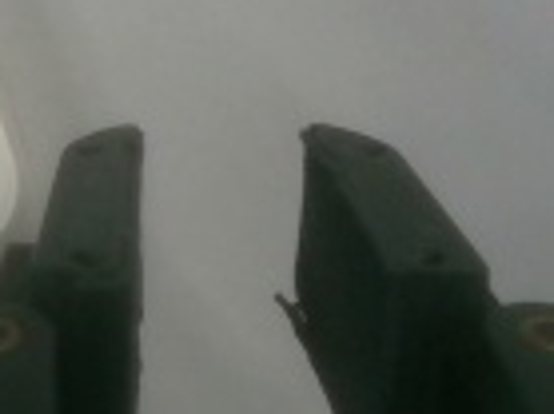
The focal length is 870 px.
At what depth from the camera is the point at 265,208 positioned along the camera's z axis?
16.8 cm

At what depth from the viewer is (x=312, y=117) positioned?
0.174m

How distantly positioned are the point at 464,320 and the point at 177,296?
0.302 ft

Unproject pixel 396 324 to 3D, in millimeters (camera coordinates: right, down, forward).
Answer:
(10, 10, 77)

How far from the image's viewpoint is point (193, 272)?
0.537 feet

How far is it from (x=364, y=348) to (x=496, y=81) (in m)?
0.112

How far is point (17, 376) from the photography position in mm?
64

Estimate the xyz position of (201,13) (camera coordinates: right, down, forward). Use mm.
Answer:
(-16, -40, 176)

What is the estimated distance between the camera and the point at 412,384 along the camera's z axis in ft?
0.256

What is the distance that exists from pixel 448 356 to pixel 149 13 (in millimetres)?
117

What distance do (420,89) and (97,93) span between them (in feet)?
0.212

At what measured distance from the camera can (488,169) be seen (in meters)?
0.176

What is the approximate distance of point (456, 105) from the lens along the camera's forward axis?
178mm

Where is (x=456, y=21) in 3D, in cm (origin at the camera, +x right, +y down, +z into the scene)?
(3.6, -3.8, 18.2)

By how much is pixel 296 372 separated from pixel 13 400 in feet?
0.341

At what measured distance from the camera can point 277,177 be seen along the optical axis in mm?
170

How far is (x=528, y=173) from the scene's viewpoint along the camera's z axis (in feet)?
0.579
